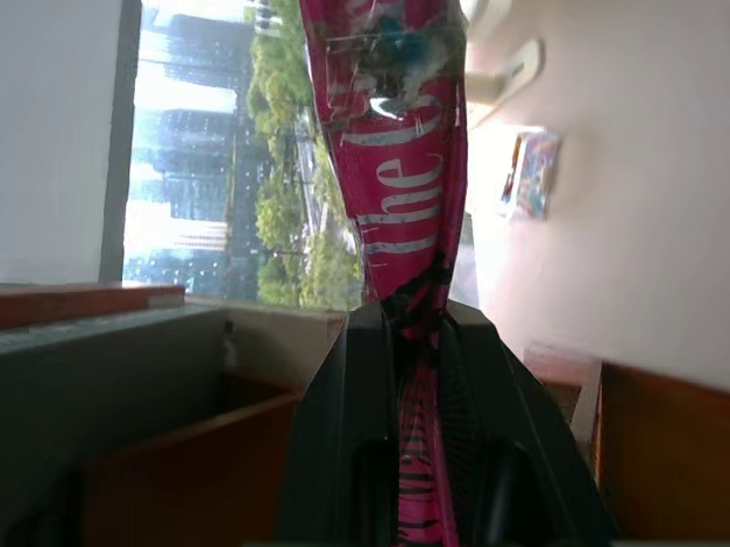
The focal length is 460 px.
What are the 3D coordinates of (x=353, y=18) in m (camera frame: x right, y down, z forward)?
(-0.002, -0.043, 0.076)

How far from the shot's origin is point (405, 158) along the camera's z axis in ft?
0.263

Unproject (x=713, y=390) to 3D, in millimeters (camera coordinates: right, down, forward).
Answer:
(222, 75, 289)

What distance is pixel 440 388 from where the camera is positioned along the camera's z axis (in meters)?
0.084

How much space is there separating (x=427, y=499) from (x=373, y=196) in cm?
6.6

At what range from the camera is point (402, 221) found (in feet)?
0.273

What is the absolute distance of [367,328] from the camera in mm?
80

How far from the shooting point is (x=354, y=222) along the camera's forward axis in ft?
0.281

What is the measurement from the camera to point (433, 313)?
0.085 metres

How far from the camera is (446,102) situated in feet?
0.255

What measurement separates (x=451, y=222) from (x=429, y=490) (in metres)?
0.057

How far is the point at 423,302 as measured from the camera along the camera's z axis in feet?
0.277

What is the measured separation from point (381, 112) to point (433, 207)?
0.74 inches

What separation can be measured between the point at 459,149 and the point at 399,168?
11 millimetres

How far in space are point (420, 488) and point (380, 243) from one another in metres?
0.054

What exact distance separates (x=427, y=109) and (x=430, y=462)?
7.0 centimetres

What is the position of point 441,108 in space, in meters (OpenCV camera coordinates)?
(0.013, -0.028, 0.078)

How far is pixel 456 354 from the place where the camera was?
2.96 inches
